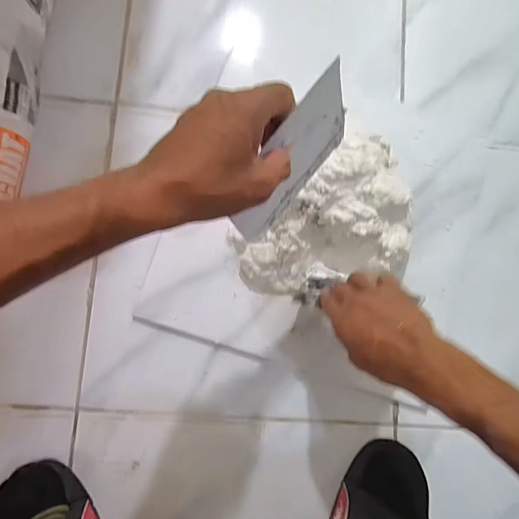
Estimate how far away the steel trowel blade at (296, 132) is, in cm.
32.3
